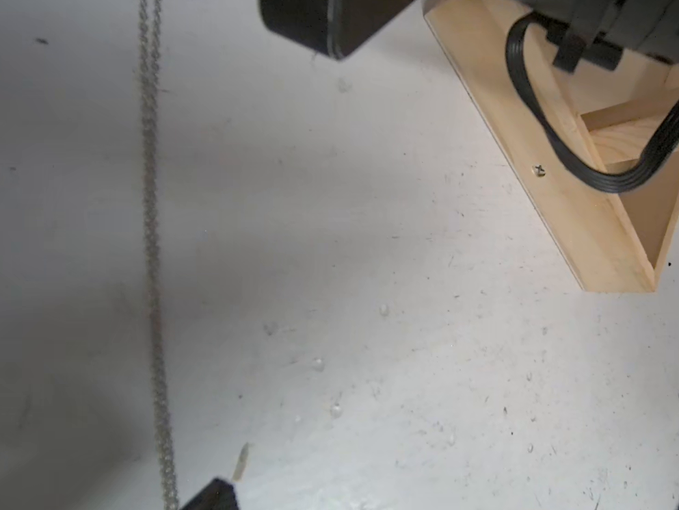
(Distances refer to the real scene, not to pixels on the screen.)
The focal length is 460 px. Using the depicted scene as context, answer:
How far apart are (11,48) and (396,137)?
0.099 m

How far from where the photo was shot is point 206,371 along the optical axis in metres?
0.129

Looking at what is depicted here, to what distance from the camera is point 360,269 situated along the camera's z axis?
0.153 meters

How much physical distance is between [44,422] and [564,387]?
0.631ft

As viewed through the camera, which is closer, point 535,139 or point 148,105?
point 148,105

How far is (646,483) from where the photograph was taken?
245 mm

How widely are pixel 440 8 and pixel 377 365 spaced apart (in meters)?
0.122

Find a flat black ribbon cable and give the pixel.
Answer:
(578, 160)

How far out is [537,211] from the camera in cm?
19.9

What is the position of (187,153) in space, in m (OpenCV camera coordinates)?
(-0.036, -0.024, 0.129)

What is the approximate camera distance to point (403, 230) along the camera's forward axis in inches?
6.36

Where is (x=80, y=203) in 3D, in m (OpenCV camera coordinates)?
(-0.054, -0.011, 0.118)

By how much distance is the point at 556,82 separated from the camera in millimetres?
152

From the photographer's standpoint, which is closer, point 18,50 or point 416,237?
point 18,50

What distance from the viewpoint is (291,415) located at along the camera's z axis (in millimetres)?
140

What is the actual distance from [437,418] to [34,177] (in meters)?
0.131

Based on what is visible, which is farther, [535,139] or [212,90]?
[535,139]

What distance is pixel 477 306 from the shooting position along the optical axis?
178mm
